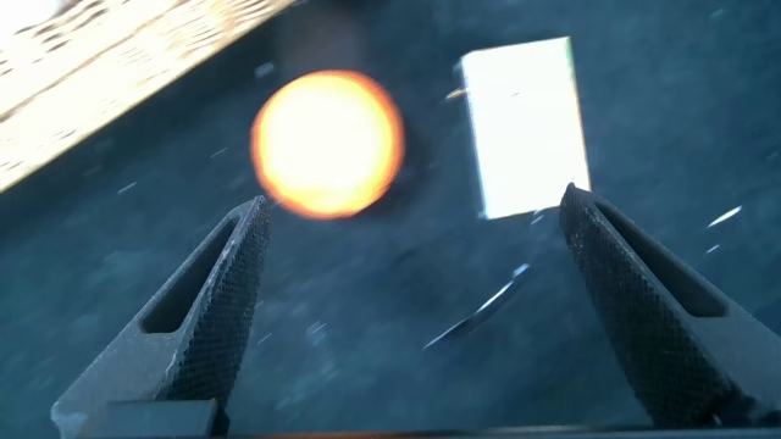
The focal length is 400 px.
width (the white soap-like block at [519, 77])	6.7 cm
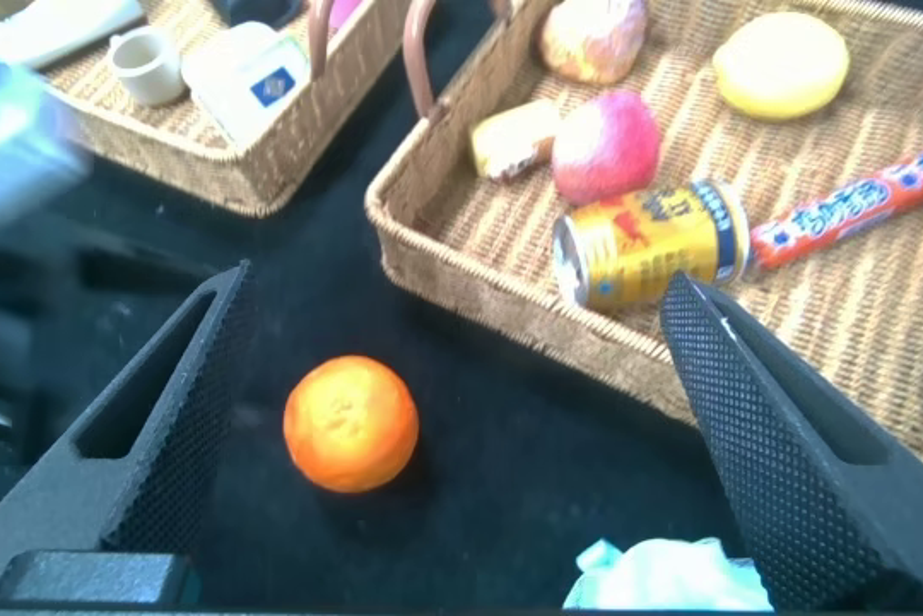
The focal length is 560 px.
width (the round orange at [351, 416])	6.9 cm
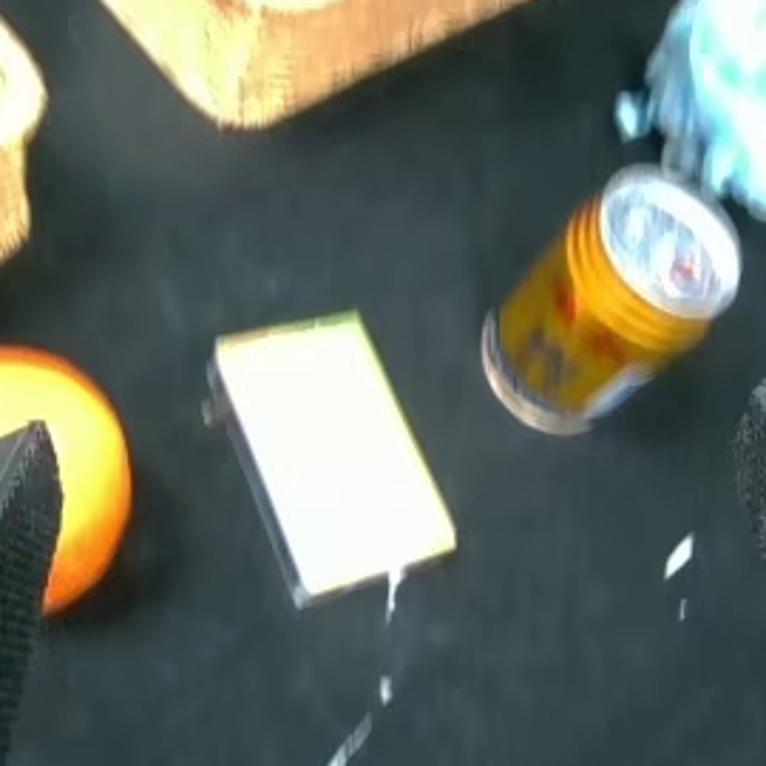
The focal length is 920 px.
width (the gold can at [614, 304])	6.4 cm
